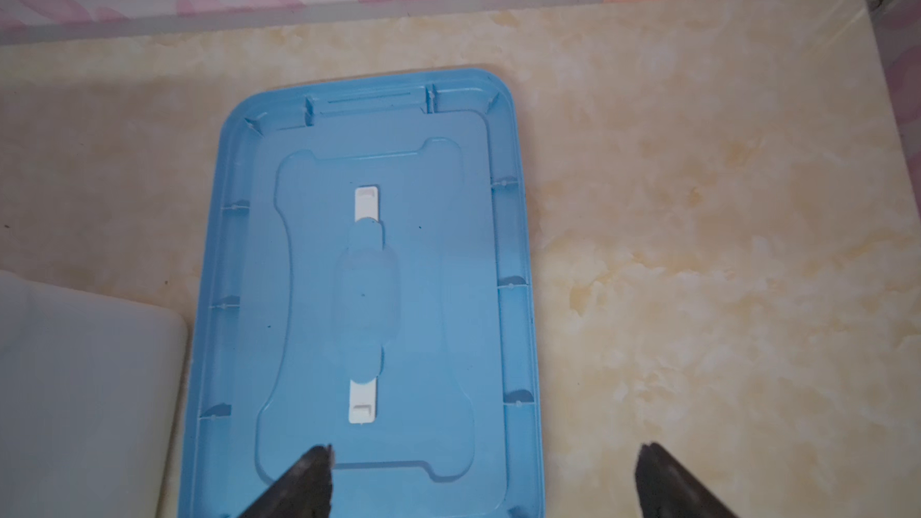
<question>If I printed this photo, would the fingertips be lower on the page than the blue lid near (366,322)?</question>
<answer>Yes.</answer>
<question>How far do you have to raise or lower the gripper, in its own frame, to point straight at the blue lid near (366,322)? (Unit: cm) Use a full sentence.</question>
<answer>The up/down move of the end effector in its own frame that lines it up with the blue lid near (366,322) is 6.4 cm down.</answer>
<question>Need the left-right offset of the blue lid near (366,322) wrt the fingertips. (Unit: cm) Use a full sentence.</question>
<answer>Laterally, the blue lid near (366,322) lies away from the gripper tips by 8.3 cm to the left.</answer>
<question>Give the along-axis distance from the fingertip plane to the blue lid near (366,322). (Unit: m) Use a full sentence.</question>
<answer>To be level with the blue lid near (366,322), the gripper must still advance 0.152 m.</answer>
